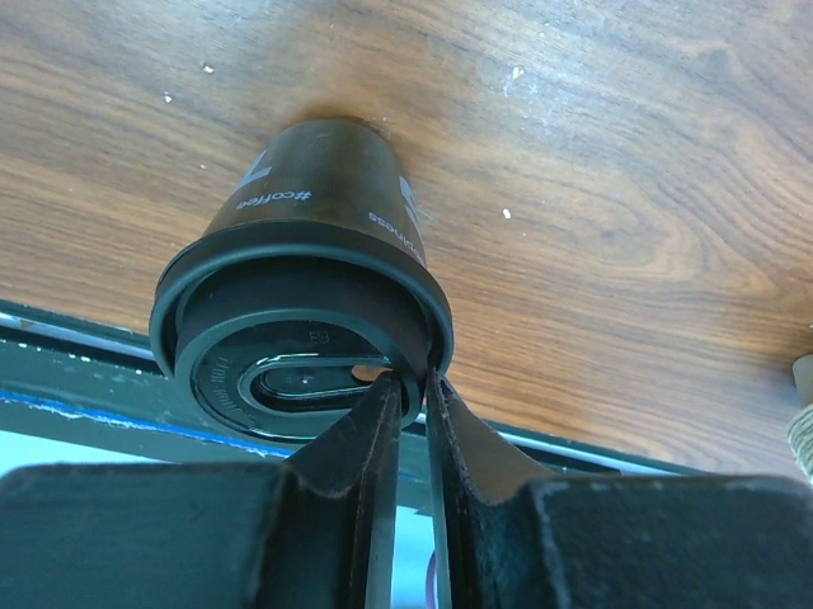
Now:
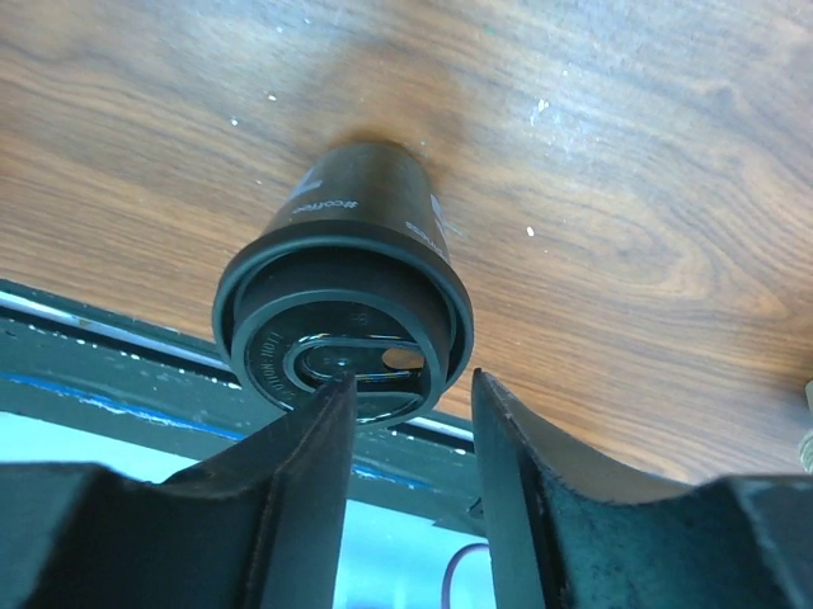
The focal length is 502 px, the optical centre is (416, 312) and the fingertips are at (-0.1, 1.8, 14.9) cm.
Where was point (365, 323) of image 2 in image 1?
[327, 341]
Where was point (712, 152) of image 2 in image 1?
[703, 123]
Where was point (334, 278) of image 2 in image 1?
[288, 294]
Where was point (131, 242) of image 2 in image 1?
[65, 237]
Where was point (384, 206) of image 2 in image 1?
[343, 196]
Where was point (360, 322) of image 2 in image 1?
[321, 340]
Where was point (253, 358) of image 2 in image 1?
[202, 384]
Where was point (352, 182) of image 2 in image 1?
[307, 167]
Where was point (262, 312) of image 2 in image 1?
[205, 338]
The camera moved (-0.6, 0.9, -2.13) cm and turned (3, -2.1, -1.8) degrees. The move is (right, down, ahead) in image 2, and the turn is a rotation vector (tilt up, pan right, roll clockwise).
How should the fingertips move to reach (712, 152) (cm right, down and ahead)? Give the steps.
In image 1: (703, 123)
Lens distortion: small
With the camera's turn undone = (703, 123) rotated by (-3, 2.1, 1.8) degrees = (728, 158)
Shift in x = 728 - 712 = 16 px
Pixels from centre = 728 - 416 = 312 px
Depth = (focal length × move right - pixels from centre × move ahead) / shift = (502 × (-0.6) - 312 × (-2.13)) / 16 = (-301.2 - (-664.56)) / 16 = 363.36 / 16 = 22.7 cm
Right of the camera ≈ 13.5 cm
Down from the camera ≈ -7.4 cm
Offset = (right, down, depth) - fingertips = (13.5, -7.4, 22.7) - (-0.1, 1.8, 14.9) = (13.6, -9.2, 7.8) cm
Between the fingers? no
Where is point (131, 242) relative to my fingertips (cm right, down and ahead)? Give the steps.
In image 1: (65, 237)
Lens distortion: small
With the camera's turn undone = (65, 237) rotated by (-3, 2.1, 1.8) degrees = (96, 255)
Shift in x = 96 - 131 = -35 px
Pixels from centre = 96 - 416 = -320 px
Depth = (focal length × move right - pixels from centre × move ahead) / shift = (502 × (-0.6) - (-320) × (-2.13)) / (-35) = (-301.2 - 681.6) / (-35) = -982.8 / (-35) = 28.1 cm
Right of the camera ≈ -16.2 cm
Down from the camera ≈ -3.9 cm
Offset = (right, down, depth) - fingertips = (-16.2, -3.9, 28.1) - (-0.1, 1.8, 14.9) = (-16.1, -5.7, 13.2) cm
Between the fingers? no
